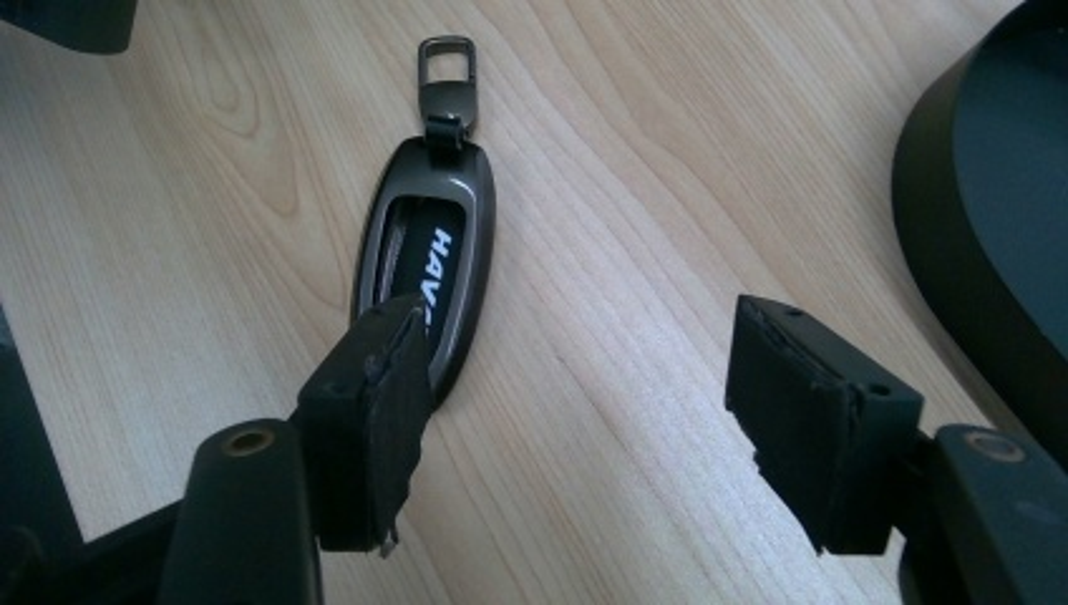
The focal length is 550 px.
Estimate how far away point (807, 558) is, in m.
0.16
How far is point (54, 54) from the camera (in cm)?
20.9
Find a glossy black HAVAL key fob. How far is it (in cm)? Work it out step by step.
Position in the image: (429, 233)
Endpoints: (375, 205), (491, 228)
Span in pixels = √((491 − 375)² + (228 − 205)²) = 118 px
Real span ≈ 3.7 cm
Distance = focal length × real span ÷ span in pixels = 550 × 3.7 ÷ 118 = 17.2 cm
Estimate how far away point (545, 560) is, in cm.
16.1
